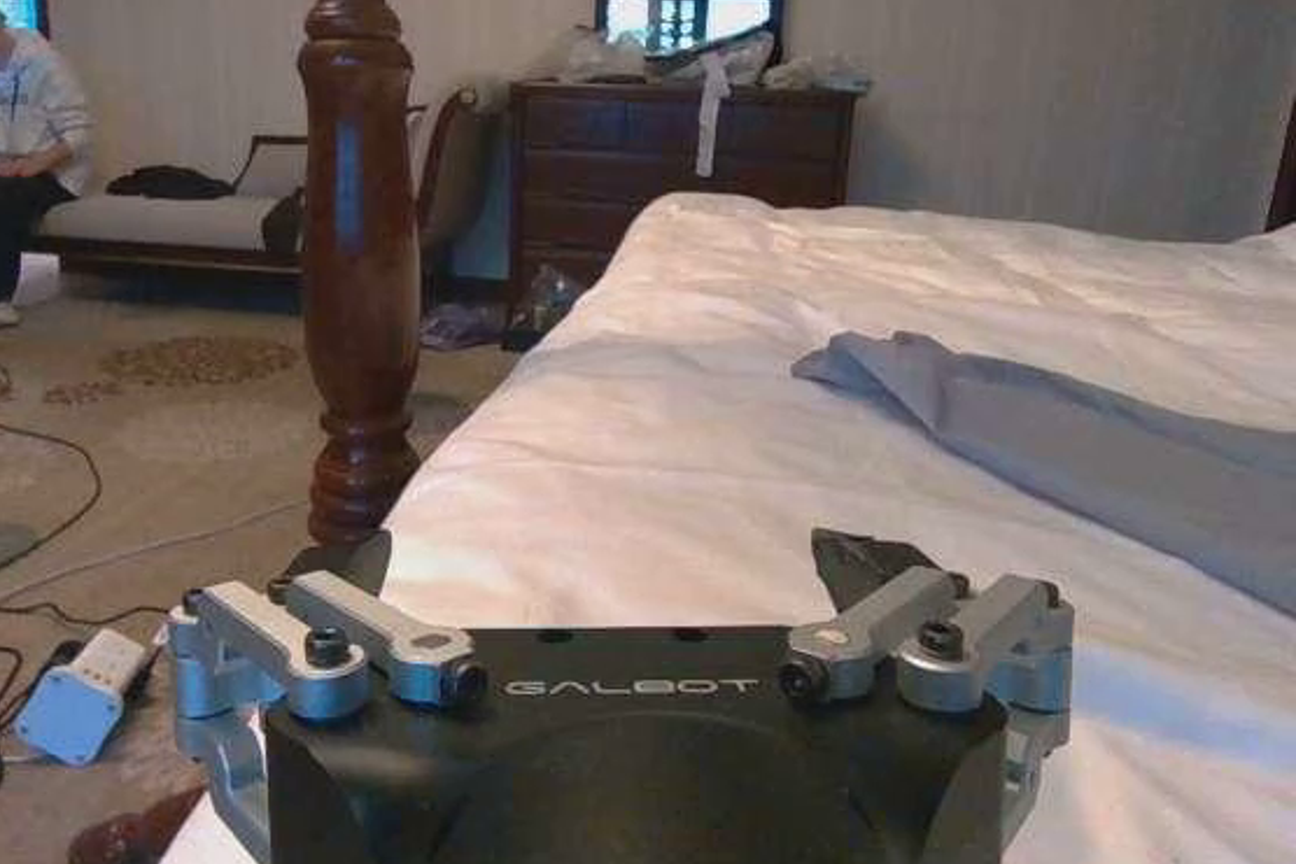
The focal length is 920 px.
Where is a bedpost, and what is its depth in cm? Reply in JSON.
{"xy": [360, 261], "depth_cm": 73.0}
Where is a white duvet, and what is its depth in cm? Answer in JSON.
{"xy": [646, 478], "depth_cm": 39.9}
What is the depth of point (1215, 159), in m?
3.325
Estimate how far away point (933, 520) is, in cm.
38.0
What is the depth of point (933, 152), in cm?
347.1
